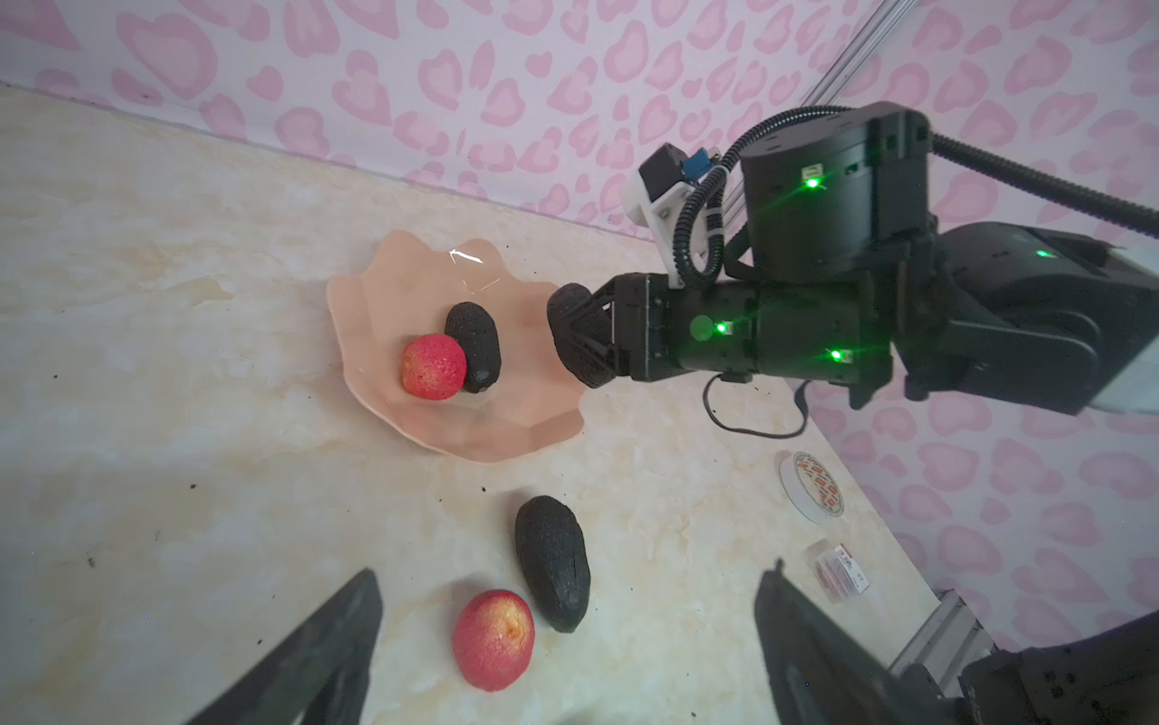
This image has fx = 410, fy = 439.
- A graduated filter darkens the photo progressively toward its bottom edge. Which of the avocado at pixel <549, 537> or the red fruit at pixel <432, 356> gets darkened more?
(A) the red fruit (B) the avocado
- B
- Suppose the fruit bowl at pixel <392, 303> gets nudged to the right in the picture; would it end up more centred?
(A) no (B) yes
- B
- Panning which way, left or right, would be sensible if you want the fruit bowl at pixel <392, 303> centred in the shot?
(A) right (B) left
- B
- Viewed upside down, would the avocado look lower in the photo than the red fruit at pixel <432, 356>?
(A) no (B) yes
- A
